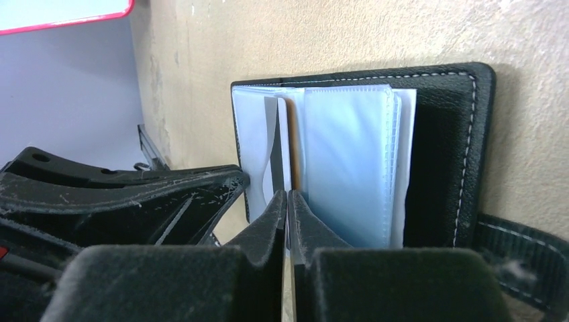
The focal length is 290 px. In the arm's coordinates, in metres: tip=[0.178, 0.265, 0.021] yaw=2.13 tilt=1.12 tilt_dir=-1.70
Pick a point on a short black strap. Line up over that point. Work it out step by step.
Short black strap: at (524, 253)
Spot straight below the gripper: (307, 190)
Gap right in the image ≈ 0.096 m
Gap up in the image ≈ 0.013 m (as if seen from straight overhead; perspective puts the point's pixel below the landing spot)
Image right, in the arm's axes = (cos(yaw), sin(yaw)) = (cos(2.13), sin(2.13)) = (-0.531, 0.848)
Image up, in the arm's axes = (-sin(yaw), cos(yaw)) = (-0.848, -0.531)
Move = gap right × image right + gap up × image up = 0.096 × (-0.531, 0.848) + 0.013 × (-0.848, -0.531) = (-0.062, 0.075) m
Goal = tip + move = (0.178, 0.265) + (-0.062, 0.075) = (0.116, 0.340) m
Distance to move = √((-0.062)² + 0.075²) = 0.097 m
Lined up before the move (within 0.02 m)? 0.097 ≥ 0.02, so no
